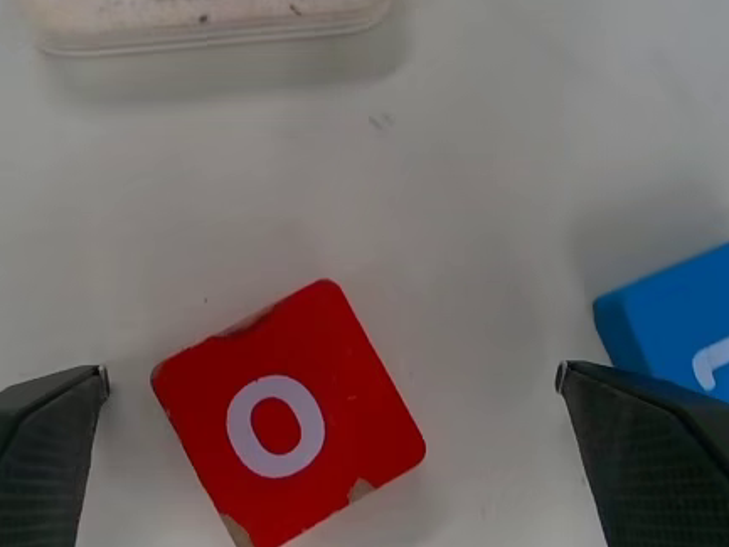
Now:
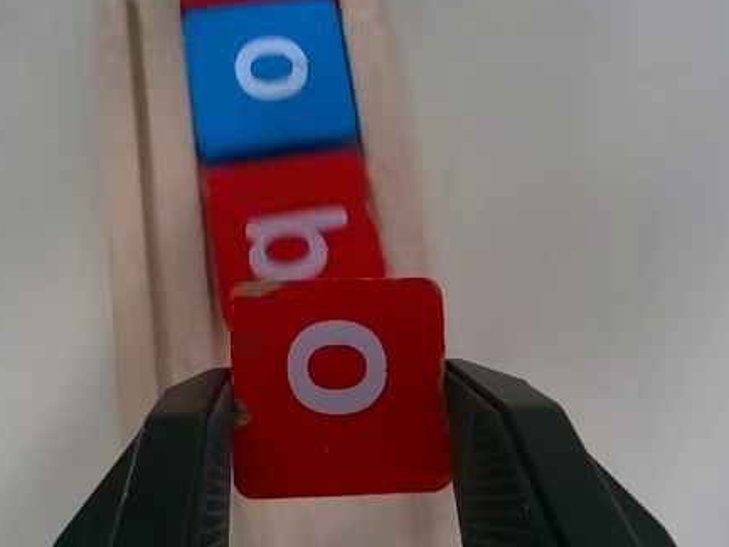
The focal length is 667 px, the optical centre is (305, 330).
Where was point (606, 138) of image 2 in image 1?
out of view
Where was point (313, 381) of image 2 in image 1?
moved
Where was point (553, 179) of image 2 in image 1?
out of view
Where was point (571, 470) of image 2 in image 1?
on the gripper
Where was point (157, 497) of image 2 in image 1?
on the gripper
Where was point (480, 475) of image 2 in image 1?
on the gripper
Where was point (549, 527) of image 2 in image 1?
on the gripper
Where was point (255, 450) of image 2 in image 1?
on the gripper
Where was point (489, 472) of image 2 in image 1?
on the gripper
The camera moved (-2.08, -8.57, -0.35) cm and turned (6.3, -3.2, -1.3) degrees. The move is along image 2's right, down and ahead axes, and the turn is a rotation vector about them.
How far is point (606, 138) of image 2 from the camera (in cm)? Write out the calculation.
Match in image 1: out of view, so can't triangulate
Depth by eye ≈ 13.3 cm
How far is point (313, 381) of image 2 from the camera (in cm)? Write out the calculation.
Match in image 1: it moved, so can't triangulate
Depth by eye ≈ 9.2 cm
